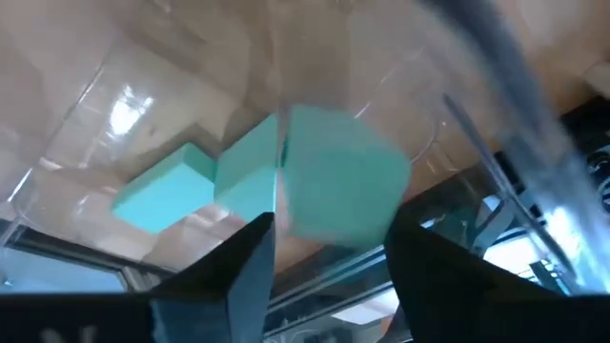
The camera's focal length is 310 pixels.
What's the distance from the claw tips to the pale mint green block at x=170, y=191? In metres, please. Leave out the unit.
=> 0.097
